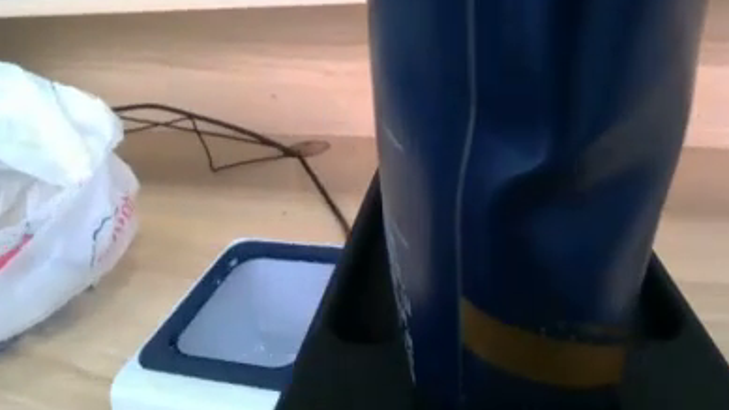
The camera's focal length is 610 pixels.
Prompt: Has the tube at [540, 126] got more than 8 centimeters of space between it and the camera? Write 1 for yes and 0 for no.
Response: 0

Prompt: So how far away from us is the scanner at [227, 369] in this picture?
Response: The distance from the camera to the scanner at [227, 369] is 26.9 centimeters.

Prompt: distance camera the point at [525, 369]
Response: The point at [525, 369] has a depth from the camera of 6.3 centimeters.

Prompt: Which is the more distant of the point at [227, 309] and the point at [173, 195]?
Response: Of the point at [227, 309] and the point at [173, 195], the camera is farther from the point at [173, 195].

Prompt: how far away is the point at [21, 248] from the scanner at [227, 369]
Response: Taking depth into account, the scanner at [227, 369] and the point at [21, 248] are 20.4 centimeters apart.

